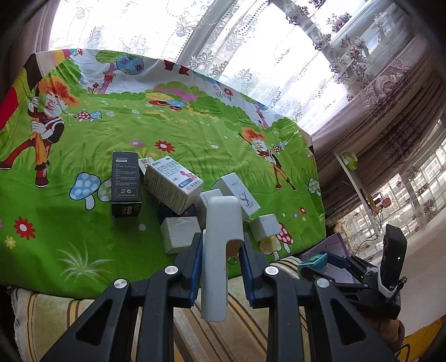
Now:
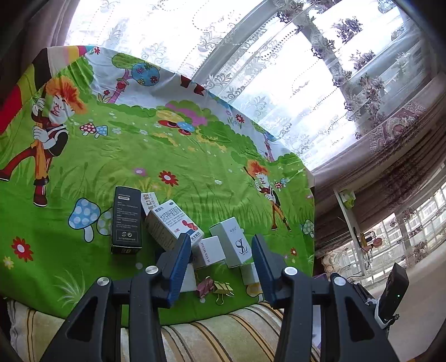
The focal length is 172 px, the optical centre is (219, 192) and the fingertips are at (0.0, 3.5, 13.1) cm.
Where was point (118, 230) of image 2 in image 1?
[117, 188]
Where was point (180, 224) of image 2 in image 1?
[178, 174]
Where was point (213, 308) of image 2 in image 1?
[229, 269]
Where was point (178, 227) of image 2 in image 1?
[176, 176]
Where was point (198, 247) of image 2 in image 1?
[201, 199]
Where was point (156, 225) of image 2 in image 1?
[154, 179]
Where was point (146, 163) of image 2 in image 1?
[142, 136]
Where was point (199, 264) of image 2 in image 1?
[204, 218]
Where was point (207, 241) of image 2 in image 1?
[209, 194]
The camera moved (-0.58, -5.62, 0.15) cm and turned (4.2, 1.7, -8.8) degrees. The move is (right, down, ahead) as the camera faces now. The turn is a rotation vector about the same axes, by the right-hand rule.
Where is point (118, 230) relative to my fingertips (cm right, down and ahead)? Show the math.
Same point in image 1: (117, 188)
Lens distortion: too large to triangulate
Estimated depth: about 17.6 cm
Right of the camera: about -12.1 cm
Down from the camera: about 4.5 cm
From the fingertips = (right, down, depth) - fingertips = (-12.1, 4.5, 17.6) - (0.0, 3.5, 13.1) = (-12.1, 1.0, 4.5) cm
Between the fingers? no
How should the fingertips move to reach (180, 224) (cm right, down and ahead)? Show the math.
Same point in image 1: (178, 174)
Lens distortion: small
Corrected for the turn = (178, 174) rotated by (-4.2, -1.7, 8.8) degrees = (175, 180)
Parallax in y = 180 - 224 = -44 px
Pixels from centre = 180 - 192 = -12 px
Depth = (focal length * move down - pixels from centre * move ahead) / parallax = (172 * (-5.62) - (-12) * 0.15) / (-44) = (-966.64 - (-1.8)) / (-44) = -964.84 / (-44) = 21.9 cm
Right of the camera: about -5.2 cm
Down from the camera: about 4.2 cm
From the fingertips = (right, down, depth) - fingertips = (-5.2, 4.2, 21.9) - (0.0, 3.5, 13.1) = (-5.2, 0.7, 8.8) cm
Between the fingers? no
